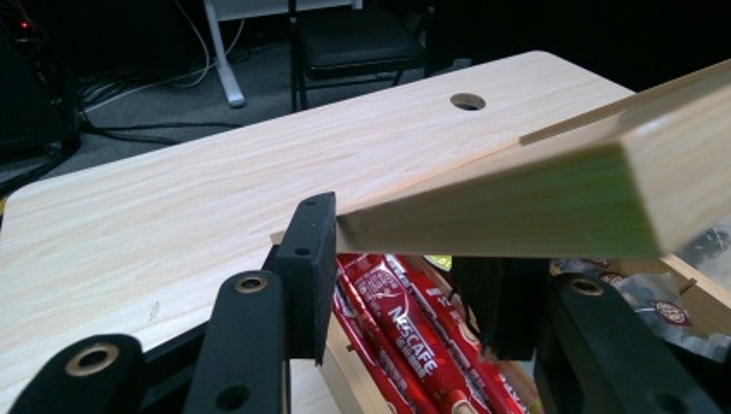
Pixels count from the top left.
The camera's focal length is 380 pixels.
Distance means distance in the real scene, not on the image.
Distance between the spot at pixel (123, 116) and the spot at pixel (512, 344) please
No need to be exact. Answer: 1934 millimeters
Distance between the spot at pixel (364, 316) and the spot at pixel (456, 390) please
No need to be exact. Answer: 63 millimeters
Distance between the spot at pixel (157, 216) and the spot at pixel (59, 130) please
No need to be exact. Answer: 1372 millimeters
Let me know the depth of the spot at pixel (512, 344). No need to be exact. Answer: 80 millimeters
